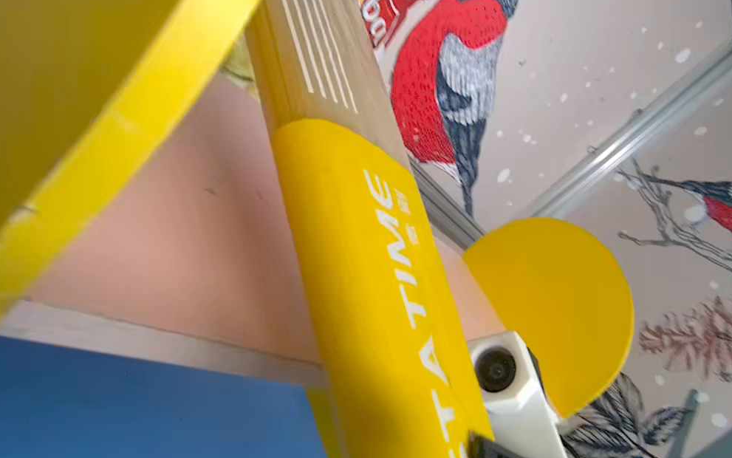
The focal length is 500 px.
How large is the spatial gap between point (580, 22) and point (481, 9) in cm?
17.4

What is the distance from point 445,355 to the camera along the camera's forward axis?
0.160 metres

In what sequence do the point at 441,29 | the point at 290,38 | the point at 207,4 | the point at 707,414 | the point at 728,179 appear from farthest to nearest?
1. the point at 728,179
2. the point at 707,414
3. the point at 441,29
4. the point at 290,38
5. the point at 207,4

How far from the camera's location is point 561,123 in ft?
2.641

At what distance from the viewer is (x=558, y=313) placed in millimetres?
514

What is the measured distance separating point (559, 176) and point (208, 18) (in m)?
0.899

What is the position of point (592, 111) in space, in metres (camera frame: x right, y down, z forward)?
(0.380, -0.186, 0.815)

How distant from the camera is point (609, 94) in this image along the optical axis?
2.627 feet

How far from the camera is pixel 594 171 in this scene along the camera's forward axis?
892 mm

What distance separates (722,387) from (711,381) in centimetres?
1.4

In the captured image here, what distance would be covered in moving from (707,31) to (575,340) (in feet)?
2.004

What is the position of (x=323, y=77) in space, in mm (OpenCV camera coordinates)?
(-16, -54, 188)

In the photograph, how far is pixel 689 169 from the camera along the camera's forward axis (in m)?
0.806

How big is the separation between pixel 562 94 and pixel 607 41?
93 millimetres

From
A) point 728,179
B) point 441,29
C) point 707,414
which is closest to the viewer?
point 441,29

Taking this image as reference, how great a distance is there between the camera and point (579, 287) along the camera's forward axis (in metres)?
0.510

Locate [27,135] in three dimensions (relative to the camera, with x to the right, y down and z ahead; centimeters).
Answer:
(-7.1, -1.9, 10.6)

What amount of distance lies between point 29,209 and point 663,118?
97.6 cm

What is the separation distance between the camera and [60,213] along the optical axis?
9.9 cm

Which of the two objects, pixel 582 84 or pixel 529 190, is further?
pixel 529 190

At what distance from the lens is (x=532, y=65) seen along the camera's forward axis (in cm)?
70.3

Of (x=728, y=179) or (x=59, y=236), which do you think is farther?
(x=728, y=179)

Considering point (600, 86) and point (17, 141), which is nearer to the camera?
point (17, 141)
